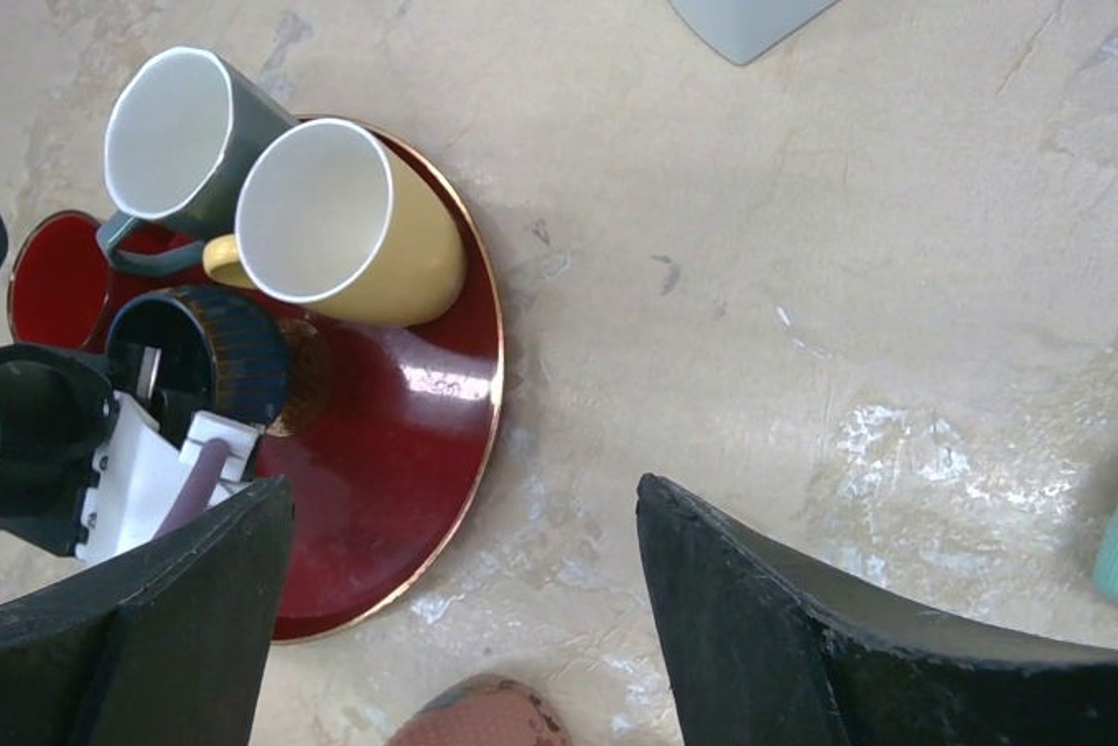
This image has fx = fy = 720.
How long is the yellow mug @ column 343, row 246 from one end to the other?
10.8 cm
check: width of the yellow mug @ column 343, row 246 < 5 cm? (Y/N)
N
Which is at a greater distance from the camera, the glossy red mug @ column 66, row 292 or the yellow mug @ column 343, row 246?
the glossy red mug
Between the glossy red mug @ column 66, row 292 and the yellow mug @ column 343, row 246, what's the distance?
18.2 cm
